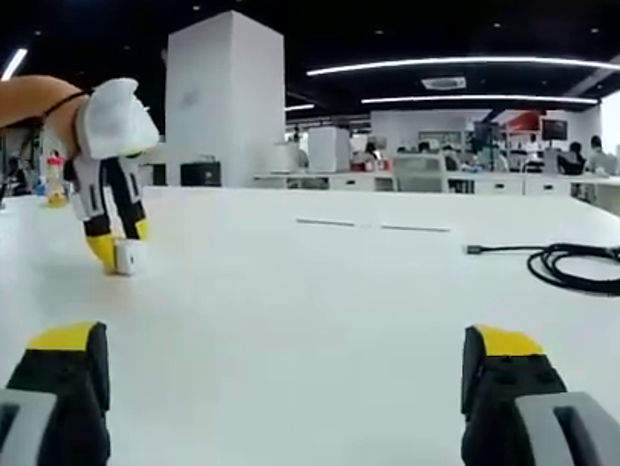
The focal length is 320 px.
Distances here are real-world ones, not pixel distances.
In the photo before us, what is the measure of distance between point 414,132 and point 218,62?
3852 millimetres

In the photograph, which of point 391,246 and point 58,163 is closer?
point 391,246

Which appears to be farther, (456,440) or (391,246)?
(391,246)

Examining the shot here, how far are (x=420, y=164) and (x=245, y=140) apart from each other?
1.945 m

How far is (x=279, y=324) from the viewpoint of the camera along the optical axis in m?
0.242

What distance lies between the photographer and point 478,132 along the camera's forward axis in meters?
5.250

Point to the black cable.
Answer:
(580, 265)

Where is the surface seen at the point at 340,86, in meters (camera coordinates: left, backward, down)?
(-0.590, -5.390, -2.617)

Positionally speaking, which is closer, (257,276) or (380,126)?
(257,276)

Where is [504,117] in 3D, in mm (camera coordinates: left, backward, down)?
(-3752, -5043, -2037)

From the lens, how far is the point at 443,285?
0.301 metres

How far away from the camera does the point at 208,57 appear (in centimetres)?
305.7

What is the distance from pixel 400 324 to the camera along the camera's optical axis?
0.774 feet

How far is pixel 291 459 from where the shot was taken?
4.55 inches

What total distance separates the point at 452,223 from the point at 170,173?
3606 millimetres

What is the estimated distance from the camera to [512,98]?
15.628ft

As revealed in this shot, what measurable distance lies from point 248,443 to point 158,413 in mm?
50

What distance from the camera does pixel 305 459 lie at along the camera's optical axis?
0.115 m
